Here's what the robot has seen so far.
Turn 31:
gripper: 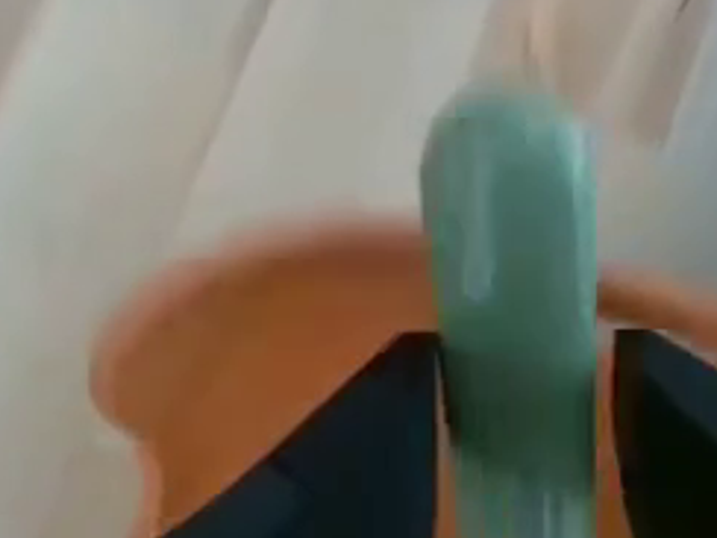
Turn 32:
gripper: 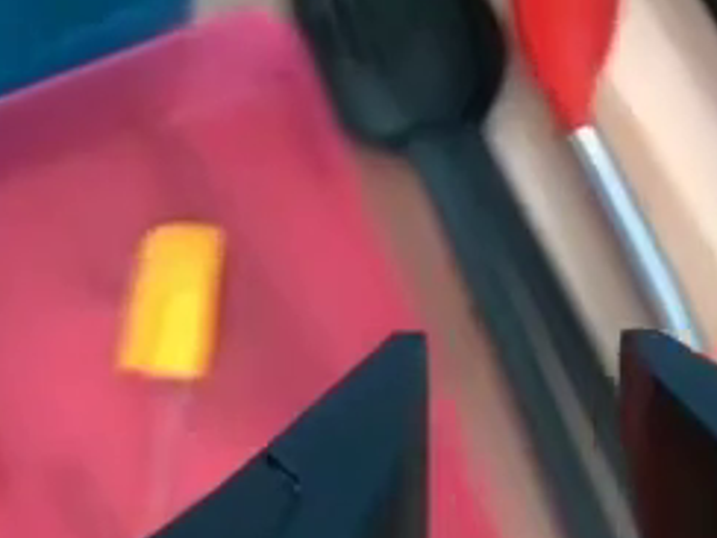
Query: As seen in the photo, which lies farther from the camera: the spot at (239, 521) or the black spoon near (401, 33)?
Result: black spoon near (401, 33)
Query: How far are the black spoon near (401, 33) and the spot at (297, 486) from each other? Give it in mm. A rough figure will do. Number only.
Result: 333
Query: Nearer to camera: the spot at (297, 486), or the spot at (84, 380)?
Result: spot at (297, 486)
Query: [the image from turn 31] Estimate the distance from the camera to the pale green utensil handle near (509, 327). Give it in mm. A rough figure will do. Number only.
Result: 97
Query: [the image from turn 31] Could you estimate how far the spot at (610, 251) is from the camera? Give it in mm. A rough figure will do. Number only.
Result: 184
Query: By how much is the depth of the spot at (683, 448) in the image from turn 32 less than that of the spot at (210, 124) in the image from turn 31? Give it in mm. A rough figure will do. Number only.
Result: 114
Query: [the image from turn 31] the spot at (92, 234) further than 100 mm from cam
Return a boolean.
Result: true
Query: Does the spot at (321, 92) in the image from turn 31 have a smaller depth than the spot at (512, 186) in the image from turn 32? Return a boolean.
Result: true
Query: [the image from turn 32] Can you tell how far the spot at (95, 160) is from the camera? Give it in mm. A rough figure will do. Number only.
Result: 398
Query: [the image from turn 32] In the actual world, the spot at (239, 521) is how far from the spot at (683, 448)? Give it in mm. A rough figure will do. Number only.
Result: 42
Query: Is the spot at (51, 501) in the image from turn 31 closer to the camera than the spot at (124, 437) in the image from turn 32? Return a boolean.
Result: true
